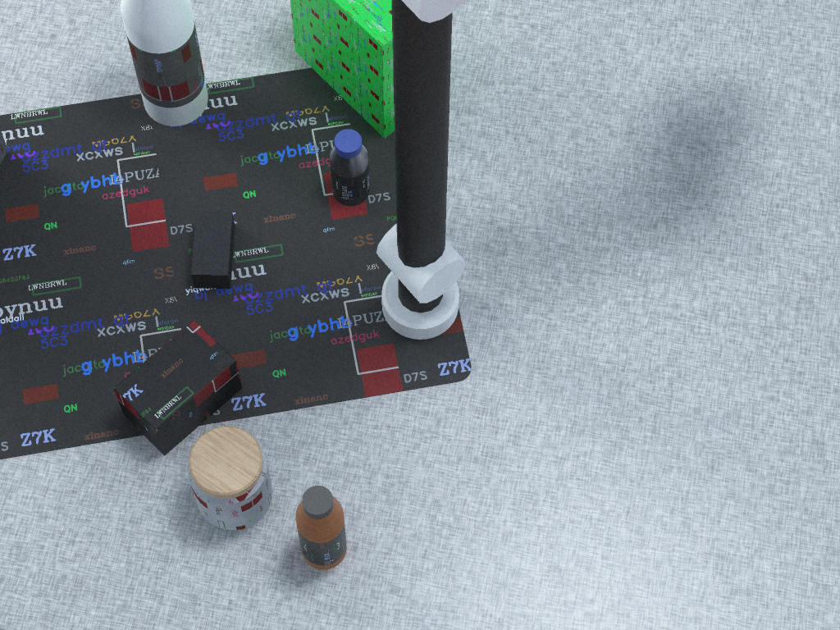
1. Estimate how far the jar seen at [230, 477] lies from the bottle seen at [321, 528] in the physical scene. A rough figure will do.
Around 0.1m.
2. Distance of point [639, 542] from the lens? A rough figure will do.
Around 1.8m.
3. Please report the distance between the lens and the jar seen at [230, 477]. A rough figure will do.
Around 1.8m.
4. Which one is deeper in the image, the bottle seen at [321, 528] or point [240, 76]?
Point [240, 76].
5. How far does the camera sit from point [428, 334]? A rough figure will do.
Around 1.9m.
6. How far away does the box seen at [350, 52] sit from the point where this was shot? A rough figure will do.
Around 2.0m.
